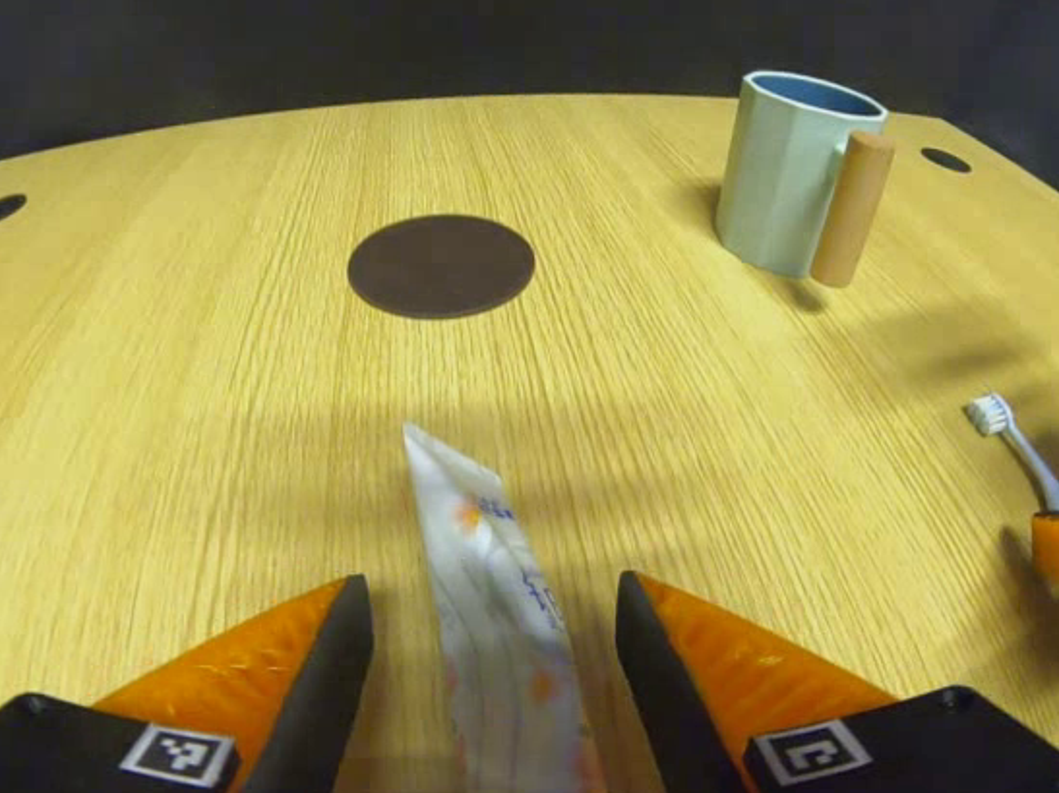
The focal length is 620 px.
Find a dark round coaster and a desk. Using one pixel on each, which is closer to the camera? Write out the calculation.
Dark round coaster: pixel (438, 264), depth ≈ 32.1 cm
Desk: pixel (68, 385), depth ≈ 24.5 cm
Comparison: 24.5 < 32.1
Closer to the camera: desk
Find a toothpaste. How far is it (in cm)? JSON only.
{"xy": [512, 699], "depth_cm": 13.8}
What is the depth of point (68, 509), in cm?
19.2
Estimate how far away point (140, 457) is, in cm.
21.6
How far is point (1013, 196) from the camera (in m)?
0.439
